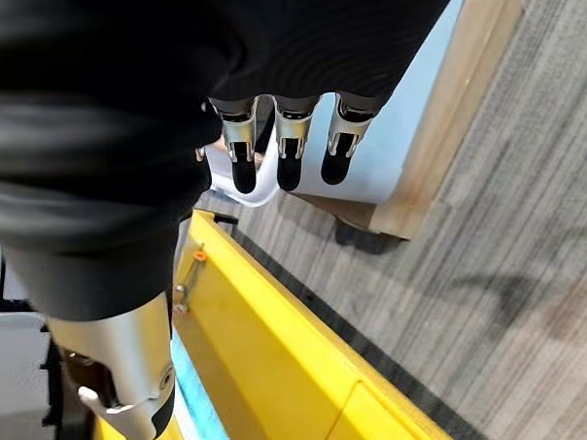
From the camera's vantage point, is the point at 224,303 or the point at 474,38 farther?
the point at 224,303

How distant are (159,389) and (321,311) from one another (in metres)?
0.749

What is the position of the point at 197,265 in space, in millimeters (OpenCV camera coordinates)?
(-299, 143, 936)

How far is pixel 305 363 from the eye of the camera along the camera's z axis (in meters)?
0.596

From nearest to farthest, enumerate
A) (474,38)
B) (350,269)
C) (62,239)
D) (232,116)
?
(62,239), (232,116), (474,38), (350,269)

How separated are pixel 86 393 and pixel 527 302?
2.050 feet

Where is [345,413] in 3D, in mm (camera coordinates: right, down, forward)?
(90, 337, 525)

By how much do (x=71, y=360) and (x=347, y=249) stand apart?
70.8 cm

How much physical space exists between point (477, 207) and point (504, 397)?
1.072ft

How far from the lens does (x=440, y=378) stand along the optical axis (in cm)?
59.0

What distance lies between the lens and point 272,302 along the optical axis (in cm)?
67.6

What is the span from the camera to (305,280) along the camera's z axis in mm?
838

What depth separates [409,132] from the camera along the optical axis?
0.484 m

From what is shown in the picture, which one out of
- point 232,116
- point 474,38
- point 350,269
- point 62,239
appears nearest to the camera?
point 62,239

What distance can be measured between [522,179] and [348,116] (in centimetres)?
53.1

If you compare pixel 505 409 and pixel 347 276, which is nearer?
pixel 505 409

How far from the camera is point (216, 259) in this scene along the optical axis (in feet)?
2.816

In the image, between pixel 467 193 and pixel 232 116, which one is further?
pixel 467 193

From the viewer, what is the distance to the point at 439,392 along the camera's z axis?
590 mm

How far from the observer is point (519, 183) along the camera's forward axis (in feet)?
1.748

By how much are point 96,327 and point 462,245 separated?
0.629m

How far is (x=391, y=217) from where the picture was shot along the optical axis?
21.94 inches

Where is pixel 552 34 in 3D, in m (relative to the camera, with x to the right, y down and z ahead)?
(0.408, -0.292, 0.513)
